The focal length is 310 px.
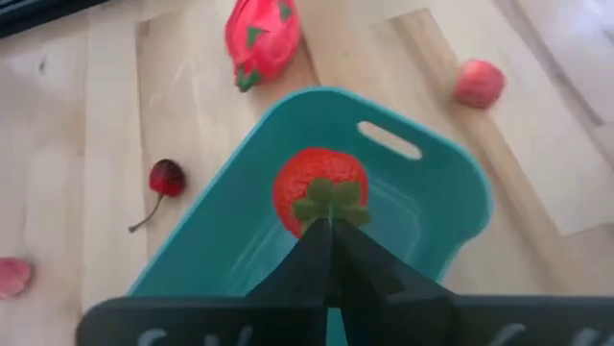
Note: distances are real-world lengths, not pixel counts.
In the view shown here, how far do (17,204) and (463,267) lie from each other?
12.05 inches

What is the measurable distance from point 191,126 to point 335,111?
12.1cm

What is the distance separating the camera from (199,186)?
0.682 feet

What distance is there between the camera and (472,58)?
208 millimetres

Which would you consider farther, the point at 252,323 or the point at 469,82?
the point at 469,82

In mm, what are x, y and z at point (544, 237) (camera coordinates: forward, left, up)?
(164, -127, -34)

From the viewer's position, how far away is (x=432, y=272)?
0.470ft

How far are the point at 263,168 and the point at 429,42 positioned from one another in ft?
0.50

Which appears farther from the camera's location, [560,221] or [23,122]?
[23,122]

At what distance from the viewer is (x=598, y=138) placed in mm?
177

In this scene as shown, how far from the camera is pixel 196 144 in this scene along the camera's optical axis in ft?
0.72

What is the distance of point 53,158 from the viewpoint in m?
0.24

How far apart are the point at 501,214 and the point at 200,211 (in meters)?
0.16

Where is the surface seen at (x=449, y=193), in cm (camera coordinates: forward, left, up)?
(14.5, -6.8, -0.9)

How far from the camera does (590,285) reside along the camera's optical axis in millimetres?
153

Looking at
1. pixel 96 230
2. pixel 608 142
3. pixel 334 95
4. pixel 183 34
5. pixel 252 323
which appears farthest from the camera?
pixel 183 34

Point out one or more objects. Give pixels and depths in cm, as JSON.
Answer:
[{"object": "tub", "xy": [436, 208], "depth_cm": 16.0}, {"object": "strawberry", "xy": [319, 187], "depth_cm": 11.3}]

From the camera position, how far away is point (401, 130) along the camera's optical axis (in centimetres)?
14.1
